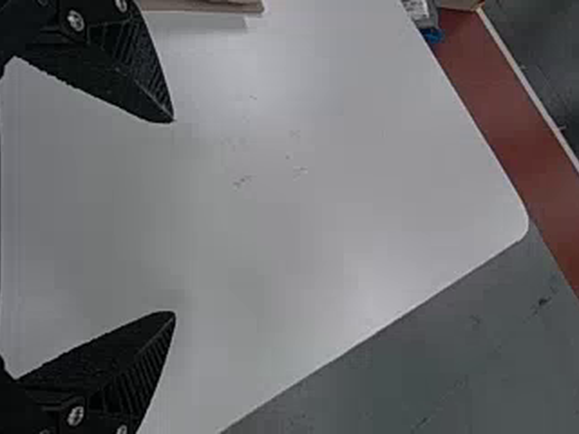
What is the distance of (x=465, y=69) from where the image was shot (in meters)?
2.27

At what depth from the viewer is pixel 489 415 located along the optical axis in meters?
1.33

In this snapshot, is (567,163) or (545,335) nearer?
(545,335)

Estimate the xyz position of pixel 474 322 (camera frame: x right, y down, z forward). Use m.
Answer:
(0.727, 0.416, 1.473)

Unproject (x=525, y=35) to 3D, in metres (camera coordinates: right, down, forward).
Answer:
(1.890, -1.460, 2.948)

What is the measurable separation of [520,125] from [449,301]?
1457mm

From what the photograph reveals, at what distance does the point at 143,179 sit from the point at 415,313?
1.30 metres

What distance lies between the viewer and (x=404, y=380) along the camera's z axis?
1242 millimetres

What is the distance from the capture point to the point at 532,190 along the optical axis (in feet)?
6.72

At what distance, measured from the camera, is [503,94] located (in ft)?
7.72

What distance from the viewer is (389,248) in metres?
0.32

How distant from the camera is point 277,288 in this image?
0.873 feet

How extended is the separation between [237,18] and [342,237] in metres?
0.22

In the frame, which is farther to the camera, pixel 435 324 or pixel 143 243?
pixel 435 324

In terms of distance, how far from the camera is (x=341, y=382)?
3.815 ft

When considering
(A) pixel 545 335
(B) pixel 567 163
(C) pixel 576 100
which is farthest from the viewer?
(C) pixel 576 100

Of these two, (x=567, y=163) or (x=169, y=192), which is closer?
(x=169, y=192)

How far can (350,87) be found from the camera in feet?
1.26

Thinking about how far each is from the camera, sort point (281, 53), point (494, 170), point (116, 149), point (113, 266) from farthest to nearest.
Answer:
point (494, 170) → point (281, 53) → point (116, 149) → point (113, 266)

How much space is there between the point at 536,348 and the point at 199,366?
5.902 ft

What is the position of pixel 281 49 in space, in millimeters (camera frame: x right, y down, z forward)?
(-7, -154, 362)

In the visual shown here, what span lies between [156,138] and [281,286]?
0.428 ft

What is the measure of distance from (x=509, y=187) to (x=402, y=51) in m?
0.20
